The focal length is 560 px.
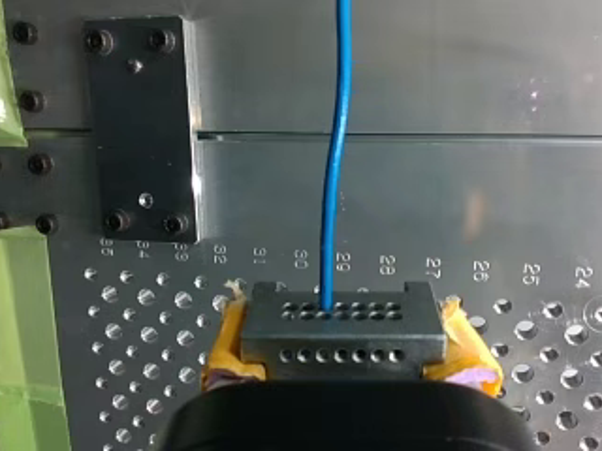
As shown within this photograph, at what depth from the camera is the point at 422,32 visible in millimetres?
224

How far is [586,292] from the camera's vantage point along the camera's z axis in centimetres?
22.7

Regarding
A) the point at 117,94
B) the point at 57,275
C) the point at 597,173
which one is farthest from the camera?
the point at 57,275

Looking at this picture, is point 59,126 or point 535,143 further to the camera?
point 59,126

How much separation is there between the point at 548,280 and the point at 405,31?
11.7 centimetres

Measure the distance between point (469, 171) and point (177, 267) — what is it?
14.4cm

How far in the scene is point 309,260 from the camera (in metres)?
0.26

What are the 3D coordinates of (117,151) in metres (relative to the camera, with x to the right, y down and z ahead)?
(-0.085, -0.034, 0.270)

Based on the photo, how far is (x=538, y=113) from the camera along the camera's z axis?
21.8cm

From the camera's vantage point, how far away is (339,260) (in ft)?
0.83

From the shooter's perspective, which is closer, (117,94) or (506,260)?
(506,260)

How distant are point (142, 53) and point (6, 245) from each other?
128 millimetres

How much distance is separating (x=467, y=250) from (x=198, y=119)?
0.13 metres

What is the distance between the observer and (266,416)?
0.261 ft

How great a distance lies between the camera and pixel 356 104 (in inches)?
9.33

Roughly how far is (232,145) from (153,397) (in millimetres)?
140

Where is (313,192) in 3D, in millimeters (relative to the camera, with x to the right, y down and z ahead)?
(5, -15, 251)

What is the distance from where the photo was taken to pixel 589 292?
22.6 centimetres

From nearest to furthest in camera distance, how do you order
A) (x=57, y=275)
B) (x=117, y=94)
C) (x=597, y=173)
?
(x=597, y=173), (x=117, y=94), (x=57, y=275)

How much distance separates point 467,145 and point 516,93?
0.088 ft

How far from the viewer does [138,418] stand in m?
0.30

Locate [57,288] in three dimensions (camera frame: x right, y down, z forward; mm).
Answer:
(-126, 33, 300)

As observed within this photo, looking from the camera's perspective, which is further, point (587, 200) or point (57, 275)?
point (57, 275)
